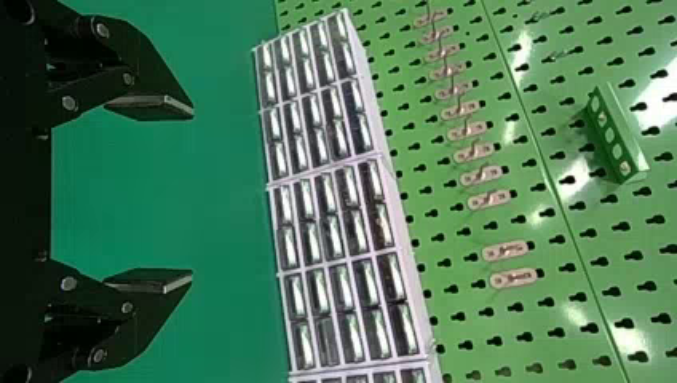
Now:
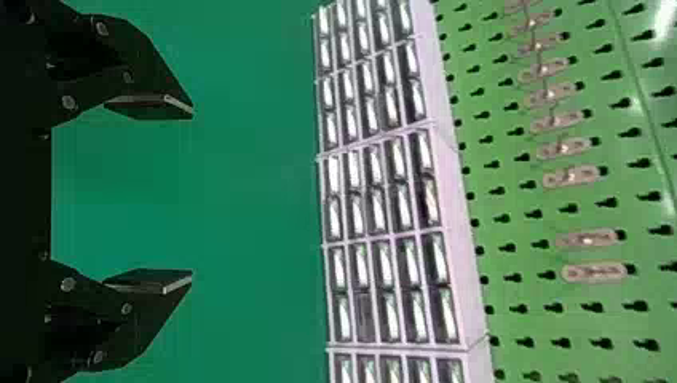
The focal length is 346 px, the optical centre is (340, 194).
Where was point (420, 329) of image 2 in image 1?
[383, 345]
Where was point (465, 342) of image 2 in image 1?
[424, 351]
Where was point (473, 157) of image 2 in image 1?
[409, 183]
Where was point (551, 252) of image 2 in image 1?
[480, 264]
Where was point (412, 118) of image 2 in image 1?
[361, 150]
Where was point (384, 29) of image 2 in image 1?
[328, 67]
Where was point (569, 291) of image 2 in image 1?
[496, 296]
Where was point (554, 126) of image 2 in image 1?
[474, 157]
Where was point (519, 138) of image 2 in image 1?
[446, 167]
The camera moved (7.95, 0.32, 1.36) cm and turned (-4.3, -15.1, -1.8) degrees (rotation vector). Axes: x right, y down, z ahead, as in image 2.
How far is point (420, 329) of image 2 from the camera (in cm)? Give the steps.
In image 1: (383, 345)
Lens distortion: small
Without the rotation = (383, 345) rotated by (4.3, 15.1, 1.8) degrees = (473, 327)
Parallax in x = 473 - 420 = 53 px
Pixels from centre = 473 - 340 = 133 px
Depth = (focal length * move right - pixels from centre * move ahead) / parallax = (346 * 7.95 - 133 * 1.36) / 53 = (2750.7 - 180.88) / 53 = 2569.82 / 53 = 48.5 cm
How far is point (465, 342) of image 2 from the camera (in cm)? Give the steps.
In image 1: (424, 351)
Lens distortion: small
Without the rotation = (424, 351) rotated by (4.3, 15.1, 1.8) degrees = (520, 339)
Parallax in x = 520 - 465 = 55 px
Pixels from centre = 520 - 340 = 180 px
Depth = (focal length * move right - pixels from centre * move ahead) / parallax = (346 * 7.95 - 180 * 1.36) / 55 = (2750.7 - 244.8) / 55 = 2505.9 / 55 = 45.6 cm
